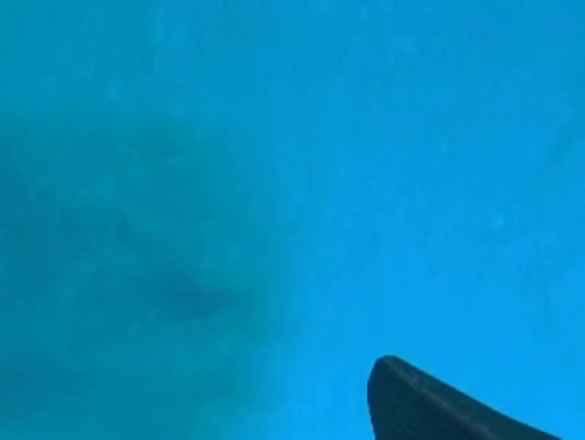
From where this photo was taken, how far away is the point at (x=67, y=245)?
147 millimeters

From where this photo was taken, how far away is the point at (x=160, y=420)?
170 millimeters

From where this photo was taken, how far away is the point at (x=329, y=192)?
172 millimeters

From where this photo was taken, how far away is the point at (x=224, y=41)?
150 millimeters

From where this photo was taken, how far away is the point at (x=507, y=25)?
180 millimeters

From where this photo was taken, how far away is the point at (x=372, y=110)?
170 millimeters

